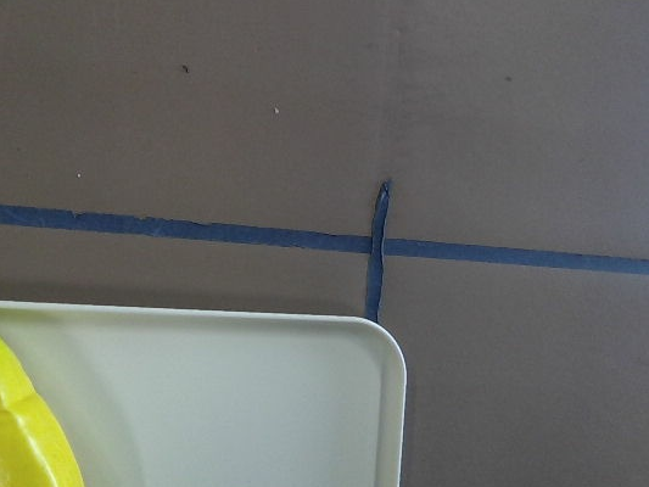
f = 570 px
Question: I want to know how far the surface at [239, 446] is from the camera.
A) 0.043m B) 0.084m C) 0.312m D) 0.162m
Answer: C

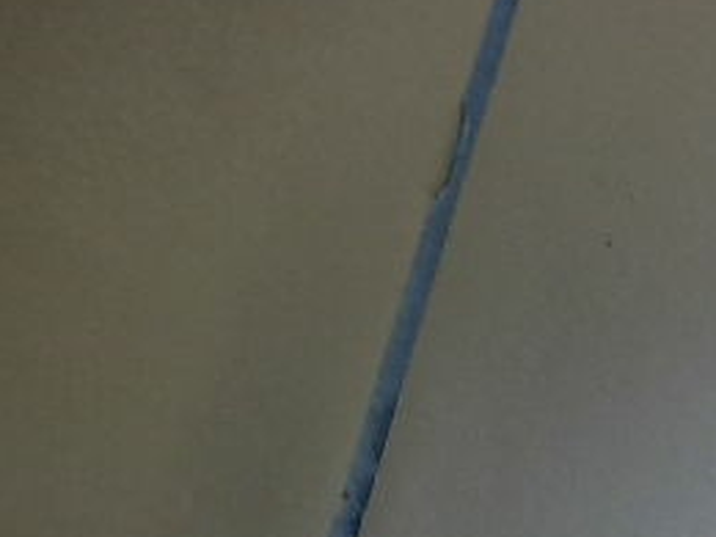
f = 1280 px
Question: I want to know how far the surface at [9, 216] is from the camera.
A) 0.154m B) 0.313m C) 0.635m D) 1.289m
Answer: B

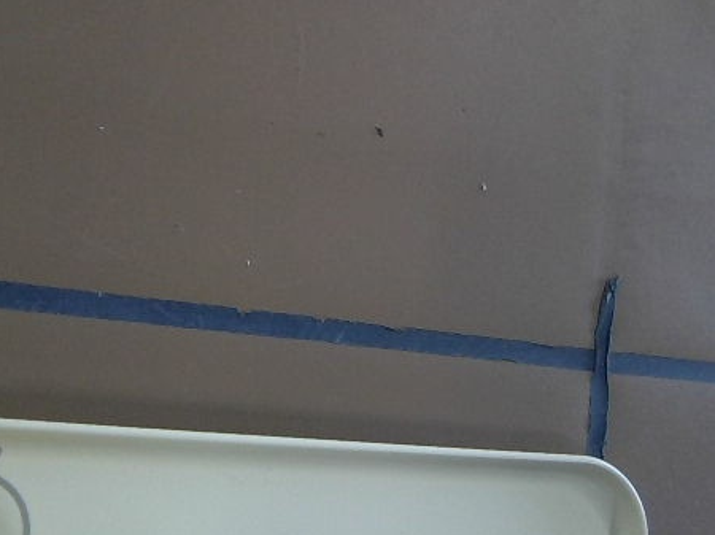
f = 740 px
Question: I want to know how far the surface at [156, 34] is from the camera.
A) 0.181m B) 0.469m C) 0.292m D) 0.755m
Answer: C

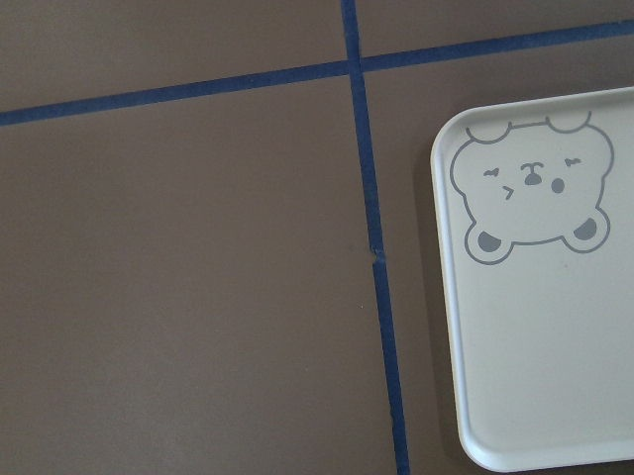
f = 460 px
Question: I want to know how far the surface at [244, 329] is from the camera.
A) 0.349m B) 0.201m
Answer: A

